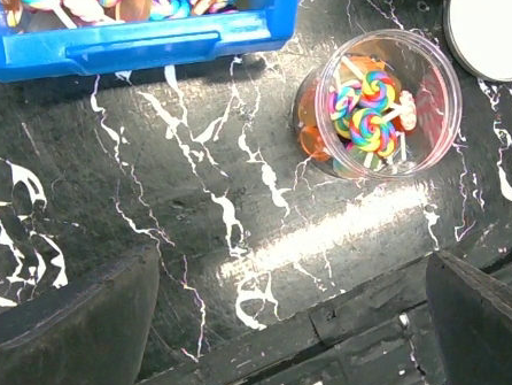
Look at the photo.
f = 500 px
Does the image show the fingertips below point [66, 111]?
yes

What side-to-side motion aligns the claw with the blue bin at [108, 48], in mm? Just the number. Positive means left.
89

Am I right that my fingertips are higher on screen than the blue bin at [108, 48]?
no

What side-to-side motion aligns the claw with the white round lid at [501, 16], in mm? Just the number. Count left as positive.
-146

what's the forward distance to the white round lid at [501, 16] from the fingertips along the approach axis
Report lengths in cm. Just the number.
24.1

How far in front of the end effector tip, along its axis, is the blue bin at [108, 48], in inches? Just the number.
5.1

